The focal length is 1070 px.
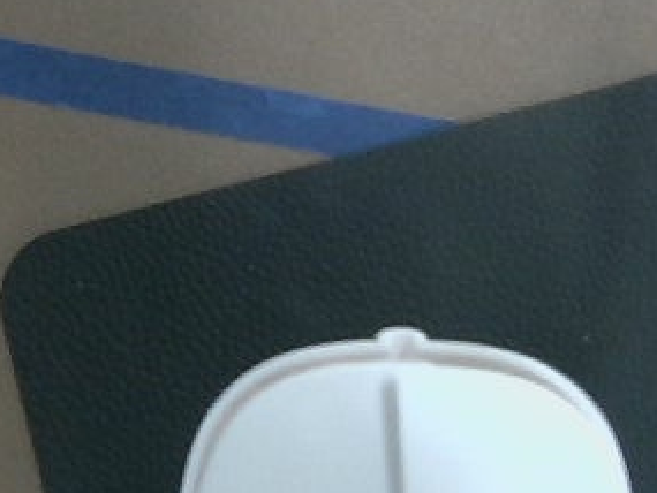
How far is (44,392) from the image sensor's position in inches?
6.99

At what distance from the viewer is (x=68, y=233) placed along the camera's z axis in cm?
18.0

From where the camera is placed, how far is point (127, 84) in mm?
184

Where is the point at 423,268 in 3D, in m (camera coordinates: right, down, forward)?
(0.016, 0.004, 0.186)

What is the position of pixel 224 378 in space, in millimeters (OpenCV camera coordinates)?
(-17, 22, 181)

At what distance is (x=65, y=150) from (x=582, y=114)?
0.091 m

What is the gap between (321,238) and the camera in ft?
0.606

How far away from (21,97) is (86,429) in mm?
57

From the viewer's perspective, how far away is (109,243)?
0.181 m

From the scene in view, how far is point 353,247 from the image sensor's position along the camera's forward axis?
0.185 m

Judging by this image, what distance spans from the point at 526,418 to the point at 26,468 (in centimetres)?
8.2

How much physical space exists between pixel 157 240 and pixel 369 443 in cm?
5.6

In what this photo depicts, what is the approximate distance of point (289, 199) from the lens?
185 millimetres

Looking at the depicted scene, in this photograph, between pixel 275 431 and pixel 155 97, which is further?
pixel 155 97

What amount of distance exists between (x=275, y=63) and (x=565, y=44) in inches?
2.09

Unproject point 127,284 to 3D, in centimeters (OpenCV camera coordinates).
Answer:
(-3.4, 0.6, 18.1)

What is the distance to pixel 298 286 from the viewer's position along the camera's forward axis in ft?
0.602

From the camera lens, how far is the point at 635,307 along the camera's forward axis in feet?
0.621

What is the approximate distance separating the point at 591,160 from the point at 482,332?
3.7 centimetres

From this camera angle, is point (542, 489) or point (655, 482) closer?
point (542, 489)
